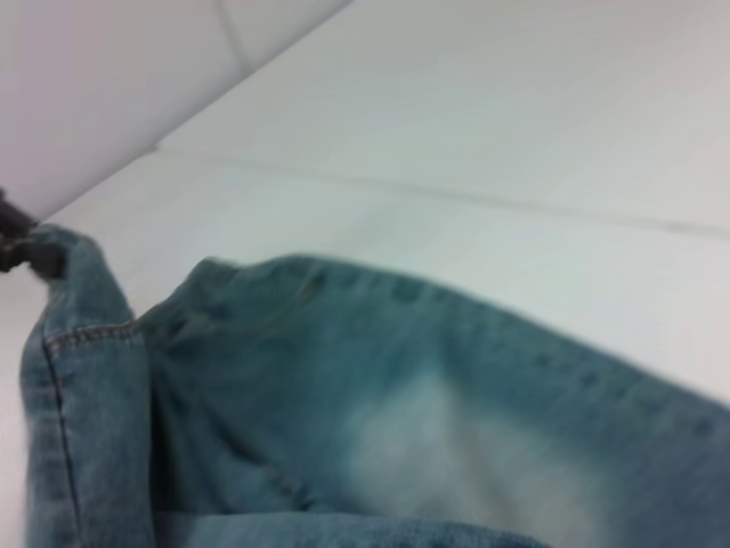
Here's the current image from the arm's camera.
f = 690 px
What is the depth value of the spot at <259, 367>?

19.2 in

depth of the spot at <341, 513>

14.4 in

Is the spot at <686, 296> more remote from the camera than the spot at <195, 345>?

no

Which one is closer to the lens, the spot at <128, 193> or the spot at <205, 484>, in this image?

the spot at <205, 484>

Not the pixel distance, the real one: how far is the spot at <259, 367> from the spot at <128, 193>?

17.7 in

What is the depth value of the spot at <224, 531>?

14.7 in

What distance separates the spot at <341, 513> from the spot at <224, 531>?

2.6 in

